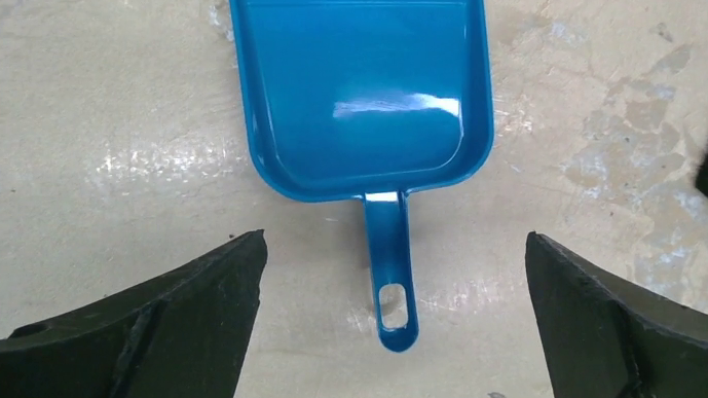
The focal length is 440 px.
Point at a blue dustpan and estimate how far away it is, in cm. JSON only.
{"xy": [359, 91], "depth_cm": 22.3}
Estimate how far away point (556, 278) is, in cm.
11.6
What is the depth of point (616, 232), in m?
0.261
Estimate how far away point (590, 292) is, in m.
0.095
